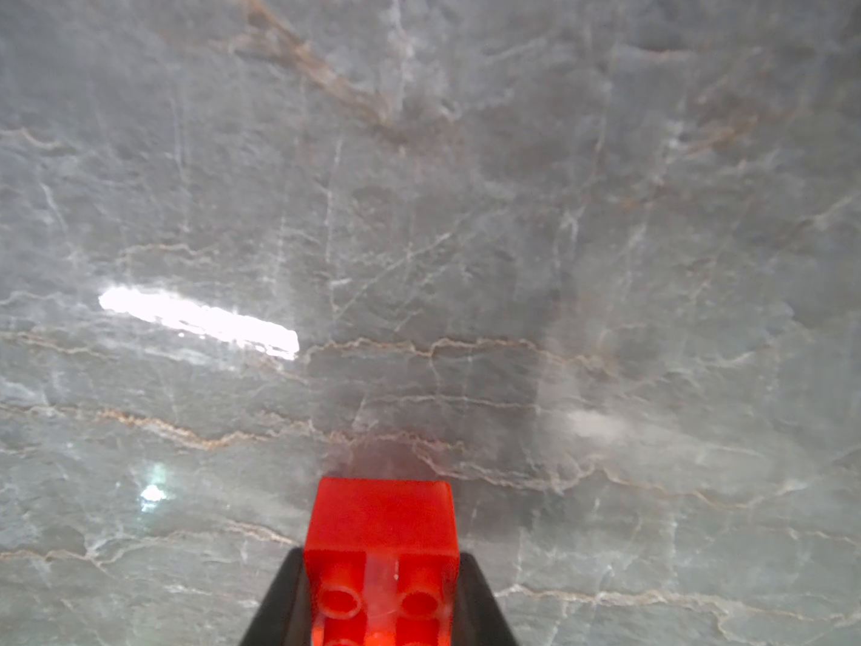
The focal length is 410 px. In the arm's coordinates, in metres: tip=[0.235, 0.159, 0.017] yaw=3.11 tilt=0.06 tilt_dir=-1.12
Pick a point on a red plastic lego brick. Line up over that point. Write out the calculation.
Red plastic lego brick: at (381, 555)
Spot straight below the gripper: (381, 576)
Error right in the image ~ 0.000 m
Error up in the image ~ 0.013 m
Image right, in the arm's axes = (cos(yaw), sin(yaw)) = (cos(3.11), sin(3.11)) = (-1.000, 0.032)
Image up, in the arm's axes = (-sin(yaw), cos(yaw)) = (-0.032, -1.000)
Move = error right * image right + error up * image up = 0.000 * (-1.000, 0.032) + 0.013 * (-0.032, -1.000) = (0.000, -0.013) m
Goal = tip + move = (0.235, 0.159) + (0.000, -0.013) = (0.235, 0.146) m
Length of the move = sqrt(0.000**2 + (-0.013)**2) = 0.013 m
Already lined up (within 0.02 m)? 0.013 < 0.02, so yes
